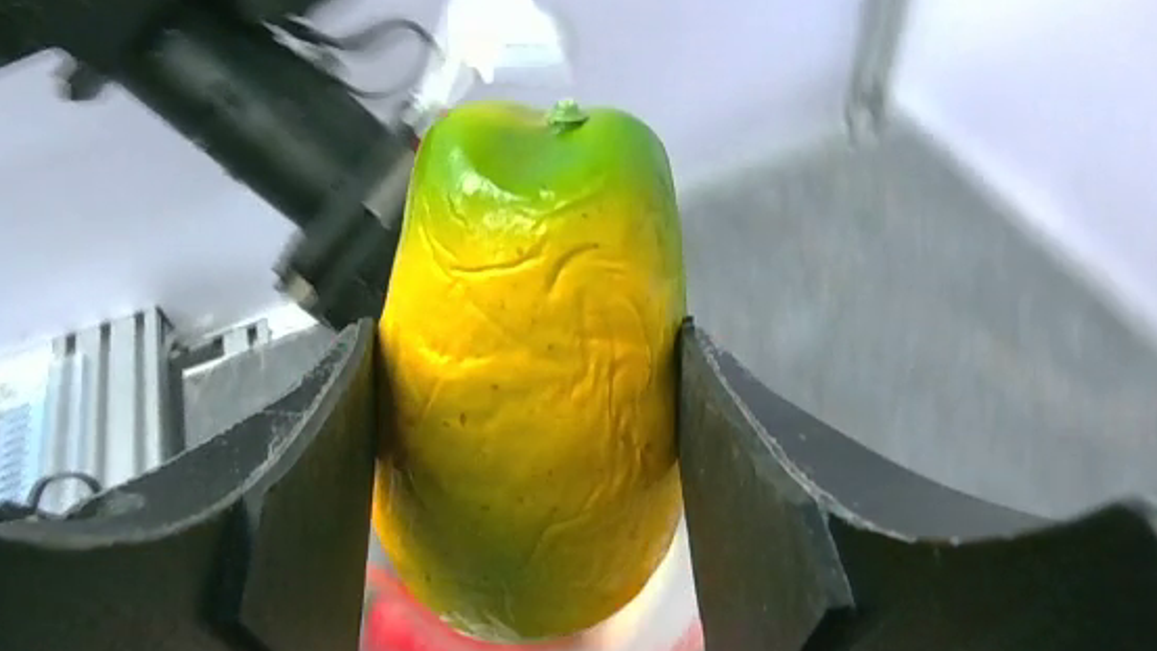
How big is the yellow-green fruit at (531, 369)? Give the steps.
Physical size ~ 8.7 cm
Opposite edges: (523, 639), (540, 110)
Size in the image = sqrt((540 - 523)**2 + (639 - 110)**2) = 529 px
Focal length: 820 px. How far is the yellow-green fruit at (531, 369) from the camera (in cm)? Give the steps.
Depth = focal length * physical size / size in the image = 820 * 8.7 / 529 = 13.5 cm
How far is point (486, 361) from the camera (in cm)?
12.3
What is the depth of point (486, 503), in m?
0.125
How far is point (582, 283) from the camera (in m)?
0.124
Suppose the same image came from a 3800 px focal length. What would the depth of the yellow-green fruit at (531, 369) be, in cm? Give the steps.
Depth = focal length * physical size / size in the image = 3800 * 8.7 / 529 = 62.5 cm
